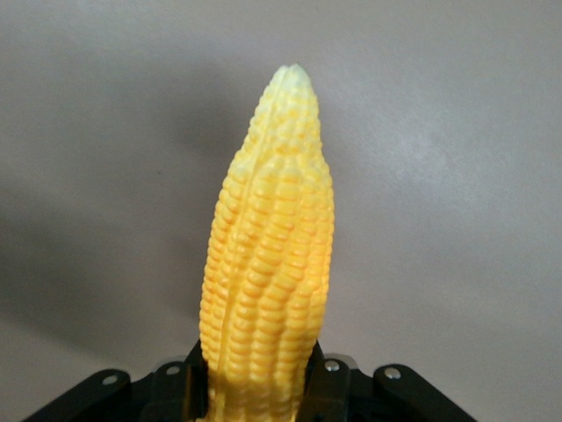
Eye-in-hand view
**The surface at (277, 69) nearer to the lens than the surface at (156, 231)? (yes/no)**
yes

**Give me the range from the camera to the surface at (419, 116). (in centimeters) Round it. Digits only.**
22

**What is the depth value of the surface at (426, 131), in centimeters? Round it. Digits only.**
23

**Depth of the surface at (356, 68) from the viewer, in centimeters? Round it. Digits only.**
22

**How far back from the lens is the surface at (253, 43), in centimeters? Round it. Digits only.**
22

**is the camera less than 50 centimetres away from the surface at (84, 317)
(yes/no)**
yes

